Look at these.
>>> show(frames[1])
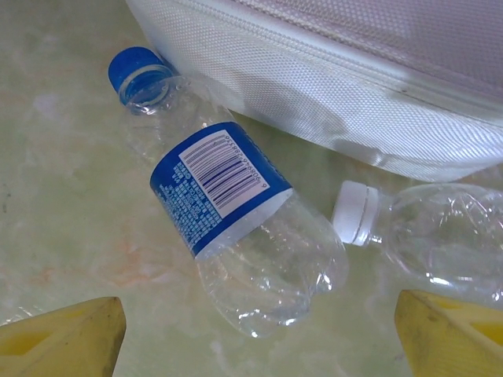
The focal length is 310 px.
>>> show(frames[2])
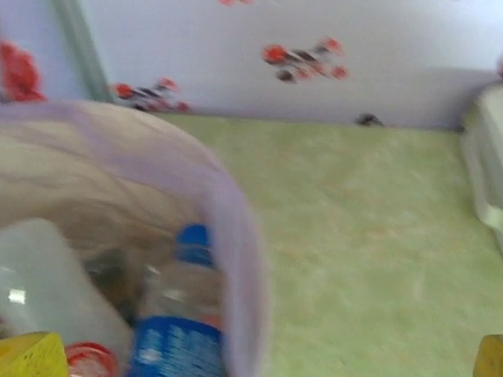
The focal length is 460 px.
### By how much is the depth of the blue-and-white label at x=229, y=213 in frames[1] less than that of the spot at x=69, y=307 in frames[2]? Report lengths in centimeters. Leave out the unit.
16.6

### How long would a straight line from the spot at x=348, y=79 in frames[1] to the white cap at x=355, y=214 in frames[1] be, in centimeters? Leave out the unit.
6.5

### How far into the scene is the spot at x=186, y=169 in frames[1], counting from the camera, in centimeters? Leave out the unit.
12.8

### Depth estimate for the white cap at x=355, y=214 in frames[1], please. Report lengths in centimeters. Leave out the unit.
14.8

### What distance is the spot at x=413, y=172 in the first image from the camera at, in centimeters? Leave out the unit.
16.9

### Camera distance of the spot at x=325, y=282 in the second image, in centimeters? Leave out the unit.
53.0

